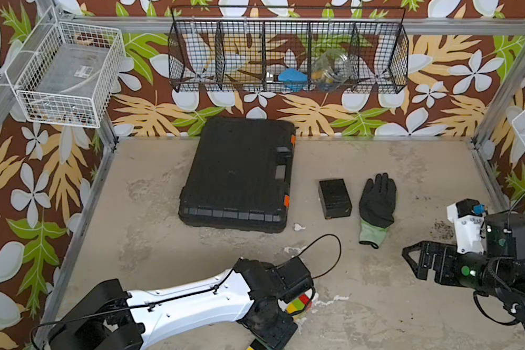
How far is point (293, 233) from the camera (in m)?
1.019
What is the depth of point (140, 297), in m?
0.484
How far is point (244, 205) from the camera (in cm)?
98.7
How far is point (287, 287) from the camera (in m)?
0.645
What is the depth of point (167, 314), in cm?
47.4
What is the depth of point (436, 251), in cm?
64.6
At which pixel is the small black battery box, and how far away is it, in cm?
(336, 204), 101.3 cm
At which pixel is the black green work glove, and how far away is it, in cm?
(377, 203), 105.9 cm
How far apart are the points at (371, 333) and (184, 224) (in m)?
0.531
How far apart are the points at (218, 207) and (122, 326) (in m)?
0.512
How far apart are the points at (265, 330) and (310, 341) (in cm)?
17.8
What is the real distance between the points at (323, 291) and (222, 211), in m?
0.314
